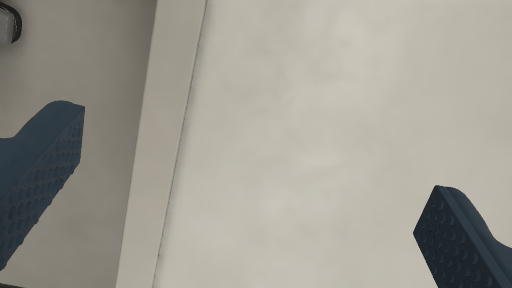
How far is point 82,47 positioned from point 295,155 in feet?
2.96

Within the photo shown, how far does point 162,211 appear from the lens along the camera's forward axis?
357 mm

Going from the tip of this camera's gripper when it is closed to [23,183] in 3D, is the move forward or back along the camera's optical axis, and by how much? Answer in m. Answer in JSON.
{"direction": "back", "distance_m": 0.045}

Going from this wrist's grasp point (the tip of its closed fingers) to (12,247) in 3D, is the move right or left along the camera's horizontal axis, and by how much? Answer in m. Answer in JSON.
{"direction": "left", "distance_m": 0.055}

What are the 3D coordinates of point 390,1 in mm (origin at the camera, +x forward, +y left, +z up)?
(295, -82, 87)

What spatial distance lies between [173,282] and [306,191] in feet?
0.45

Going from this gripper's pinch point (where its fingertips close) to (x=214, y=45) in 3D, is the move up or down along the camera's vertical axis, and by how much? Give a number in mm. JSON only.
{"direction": "up", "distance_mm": 72}

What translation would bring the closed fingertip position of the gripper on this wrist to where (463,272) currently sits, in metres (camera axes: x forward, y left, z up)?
(-0.027, -0.053, -0.024)

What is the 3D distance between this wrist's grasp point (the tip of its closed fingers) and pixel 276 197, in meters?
0.21

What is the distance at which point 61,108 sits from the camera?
5.35 inches

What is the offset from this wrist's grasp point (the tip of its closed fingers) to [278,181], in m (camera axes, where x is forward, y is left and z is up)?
(0.198, -0.016, -0.018)

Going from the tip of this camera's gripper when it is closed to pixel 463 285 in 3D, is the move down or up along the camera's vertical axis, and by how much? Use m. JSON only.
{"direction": "down", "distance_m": 0.028}

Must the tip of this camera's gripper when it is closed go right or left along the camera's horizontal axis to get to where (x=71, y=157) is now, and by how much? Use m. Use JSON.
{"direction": "left", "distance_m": 0.054}

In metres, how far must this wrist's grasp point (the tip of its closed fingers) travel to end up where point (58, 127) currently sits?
0.06

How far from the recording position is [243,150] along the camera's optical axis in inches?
13.40

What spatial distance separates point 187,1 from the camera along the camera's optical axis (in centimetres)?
29.1

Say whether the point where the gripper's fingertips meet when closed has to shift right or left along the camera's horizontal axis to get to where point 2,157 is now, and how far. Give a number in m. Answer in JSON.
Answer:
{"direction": "left", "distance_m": 0.057}

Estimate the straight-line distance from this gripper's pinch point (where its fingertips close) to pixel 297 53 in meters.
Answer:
0.17

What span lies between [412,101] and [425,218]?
7.22 inches

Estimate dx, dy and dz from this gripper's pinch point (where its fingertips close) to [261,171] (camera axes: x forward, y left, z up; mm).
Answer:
(195, -3, -11)
